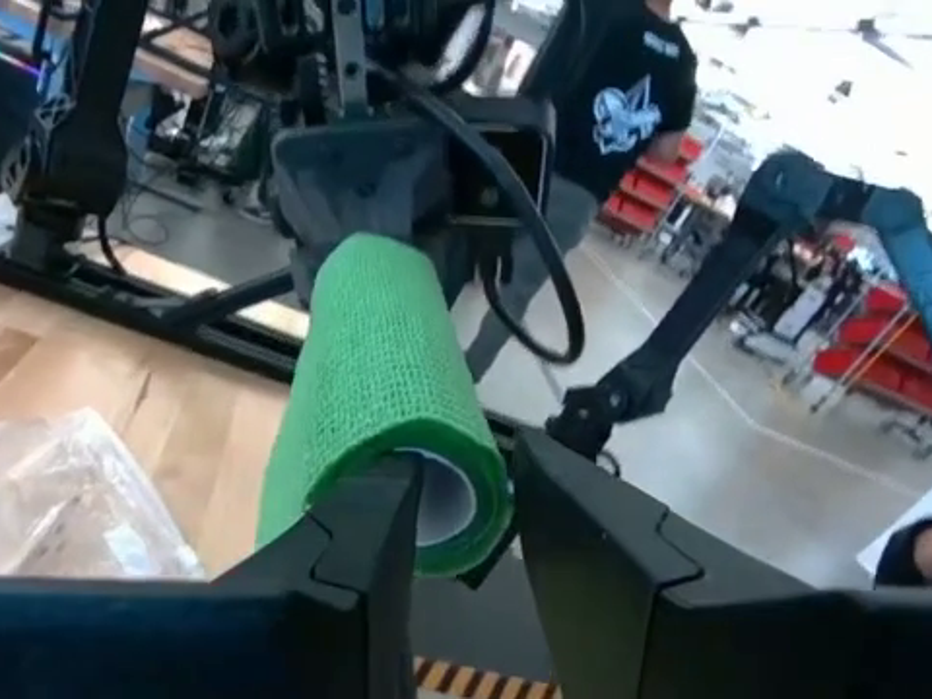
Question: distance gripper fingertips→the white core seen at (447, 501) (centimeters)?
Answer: 0.7

